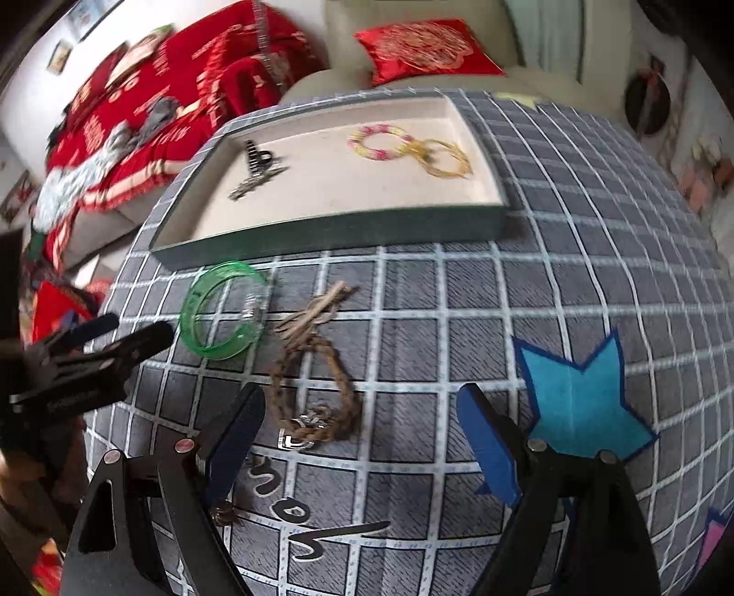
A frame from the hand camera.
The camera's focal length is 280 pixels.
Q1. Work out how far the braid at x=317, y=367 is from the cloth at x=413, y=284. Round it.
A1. 8cm

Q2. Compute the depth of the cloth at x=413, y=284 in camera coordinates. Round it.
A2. 17cm

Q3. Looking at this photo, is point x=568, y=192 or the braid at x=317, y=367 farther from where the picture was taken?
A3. Point x=568, y=192

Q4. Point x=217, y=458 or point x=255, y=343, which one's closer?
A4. Point x=217, y=458

